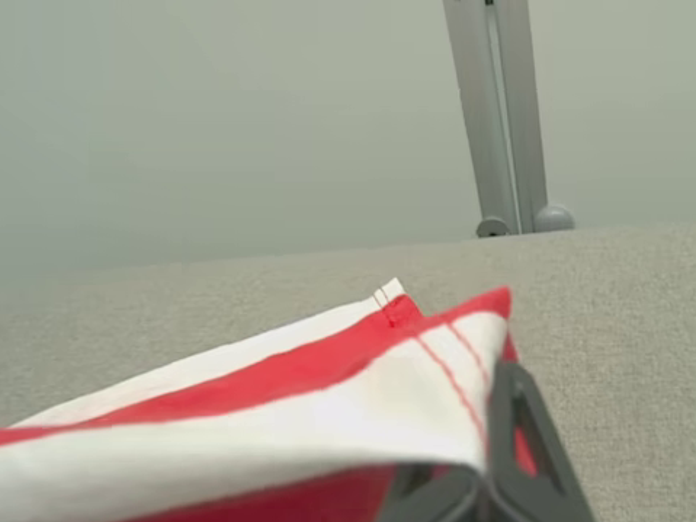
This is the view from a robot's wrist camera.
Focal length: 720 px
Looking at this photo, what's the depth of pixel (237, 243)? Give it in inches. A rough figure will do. around 34 in
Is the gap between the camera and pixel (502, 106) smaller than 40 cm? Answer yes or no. no
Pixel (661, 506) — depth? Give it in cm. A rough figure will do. around 24 cm
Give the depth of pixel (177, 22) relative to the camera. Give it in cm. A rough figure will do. around 75 cm
